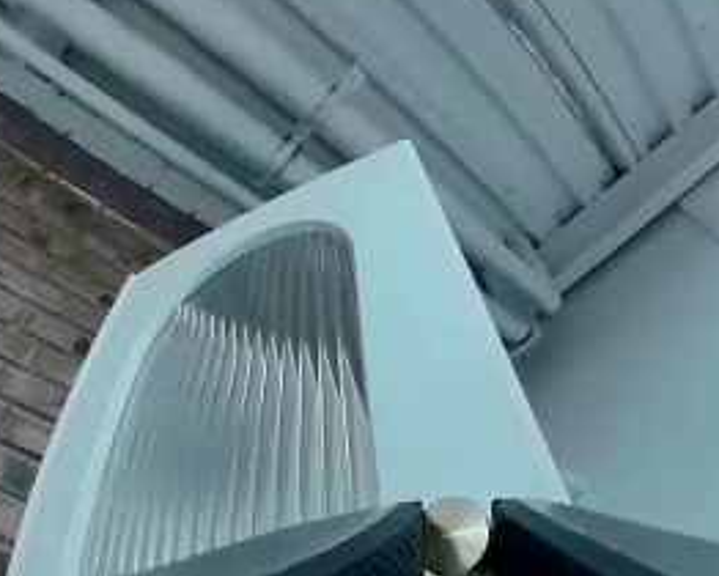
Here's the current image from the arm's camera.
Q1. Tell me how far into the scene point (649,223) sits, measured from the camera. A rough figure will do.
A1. 1364mm

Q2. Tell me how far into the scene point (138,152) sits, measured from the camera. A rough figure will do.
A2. 1006mm

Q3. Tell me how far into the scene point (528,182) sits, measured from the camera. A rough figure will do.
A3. 1488mm

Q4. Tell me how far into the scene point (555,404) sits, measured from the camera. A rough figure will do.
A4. 1347mm

